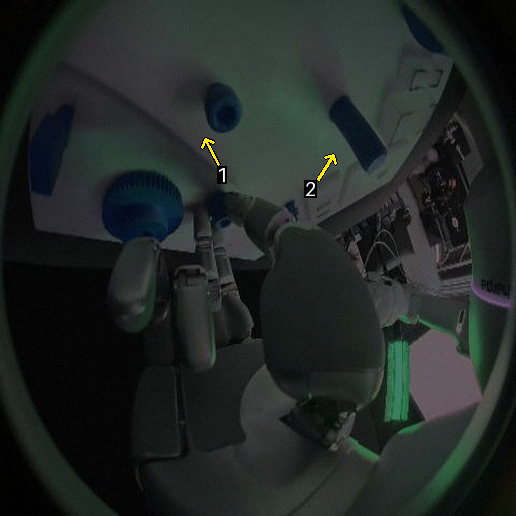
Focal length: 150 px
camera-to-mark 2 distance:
12 cm
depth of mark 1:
7 cm
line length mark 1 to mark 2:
13 cm
